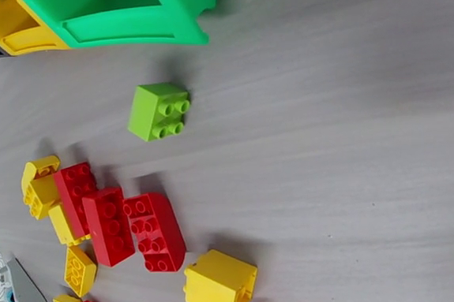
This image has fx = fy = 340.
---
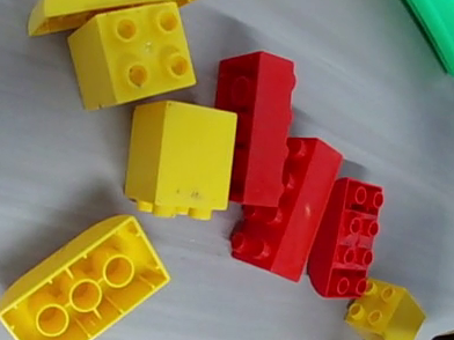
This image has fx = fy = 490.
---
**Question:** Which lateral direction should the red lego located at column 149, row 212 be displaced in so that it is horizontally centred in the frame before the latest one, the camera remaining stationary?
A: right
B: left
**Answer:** A

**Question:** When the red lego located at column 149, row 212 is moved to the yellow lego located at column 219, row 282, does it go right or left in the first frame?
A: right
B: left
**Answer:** A

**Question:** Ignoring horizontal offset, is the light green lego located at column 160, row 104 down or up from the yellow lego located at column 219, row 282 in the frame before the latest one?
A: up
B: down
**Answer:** A

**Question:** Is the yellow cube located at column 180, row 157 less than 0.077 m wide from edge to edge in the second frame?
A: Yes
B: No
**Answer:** A

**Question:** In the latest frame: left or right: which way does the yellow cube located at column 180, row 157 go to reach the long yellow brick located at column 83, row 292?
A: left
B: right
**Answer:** A

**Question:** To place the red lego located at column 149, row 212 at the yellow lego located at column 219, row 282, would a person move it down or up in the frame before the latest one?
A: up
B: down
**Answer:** B

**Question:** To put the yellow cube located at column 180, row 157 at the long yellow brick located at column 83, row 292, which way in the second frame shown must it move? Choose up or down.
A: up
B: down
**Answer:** B

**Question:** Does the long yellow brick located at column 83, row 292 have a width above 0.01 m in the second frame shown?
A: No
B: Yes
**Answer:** B

